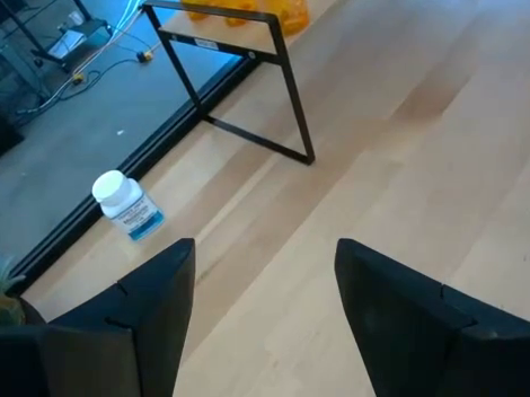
Fingertips to the bottle near (129, 206), what's the distance in mm?
=> Approx. 327 millimeters.
